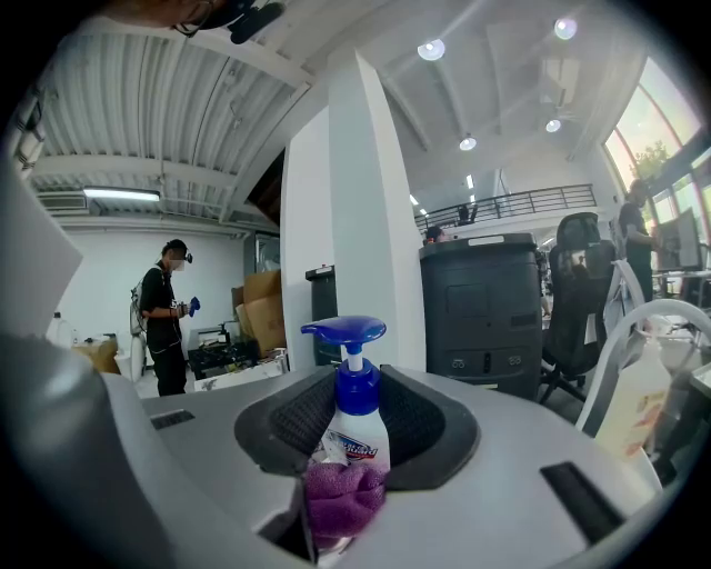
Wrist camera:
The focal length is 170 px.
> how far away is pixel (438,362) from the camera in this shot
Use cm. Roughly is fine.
about 60 centimetres
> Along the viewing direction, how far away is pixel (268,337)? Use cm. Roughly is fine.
about 125 centimetres
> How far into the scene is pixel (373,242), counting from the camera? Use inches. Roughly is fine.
about 18 inches
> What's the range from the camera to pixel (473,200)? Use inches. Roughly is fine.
about 189 inches
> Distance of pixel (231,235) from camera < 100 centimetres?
no
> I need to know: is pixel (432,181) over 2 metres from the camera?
yes
